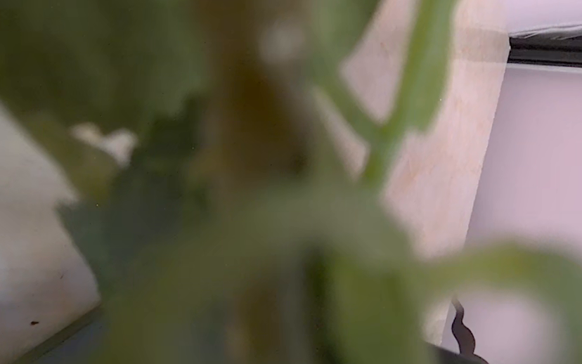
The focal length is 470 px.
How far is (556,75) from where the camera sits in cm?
77.1

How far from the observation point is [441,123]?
18.36 inches

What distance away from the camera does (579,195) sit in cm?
71.1

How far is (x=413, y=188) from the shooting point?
41.9 centimetres

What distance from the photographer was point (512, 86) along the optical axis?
2.626 feet

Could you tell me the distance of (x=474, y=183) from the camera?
66.6cm

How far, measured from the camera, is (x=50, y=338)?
5.53 inches

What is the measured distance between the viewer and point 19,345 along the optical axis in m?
0.132

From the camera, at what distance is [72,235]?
5.53 inches
